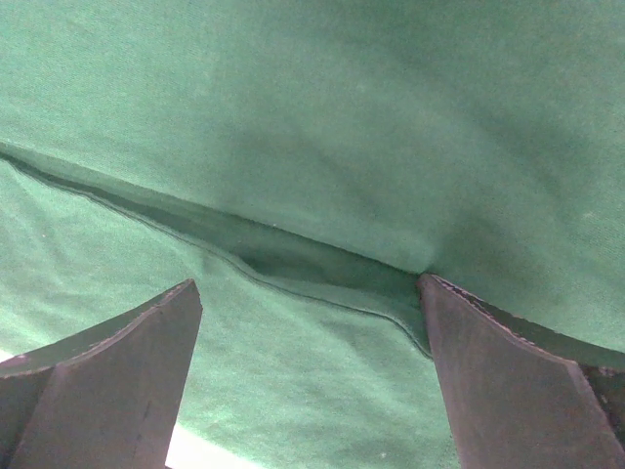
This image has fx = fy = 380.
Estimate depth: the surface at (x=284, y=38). 146 millimetres
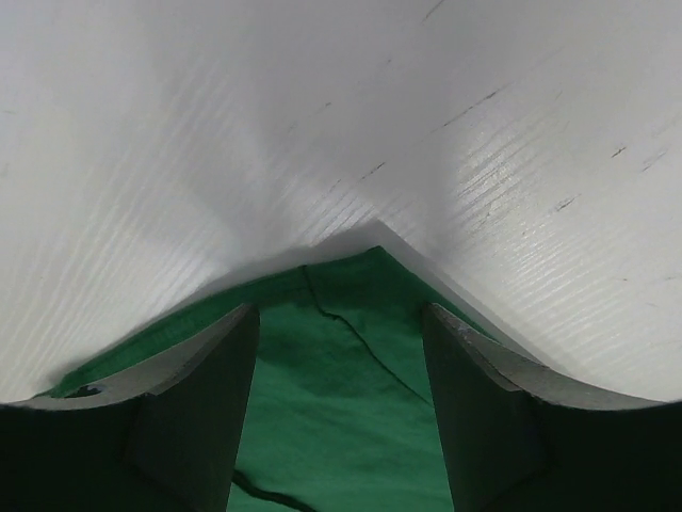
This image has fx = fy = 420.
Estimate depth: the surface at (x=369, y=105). 119 millimetres
